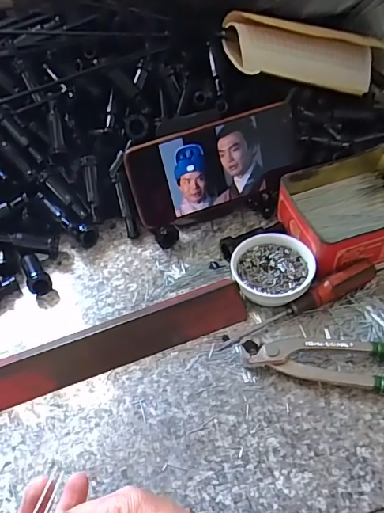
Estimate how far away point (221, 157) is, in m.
0.438
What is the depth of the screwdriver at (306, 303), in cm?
38.9
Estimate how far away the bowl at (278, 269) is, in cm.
41.4
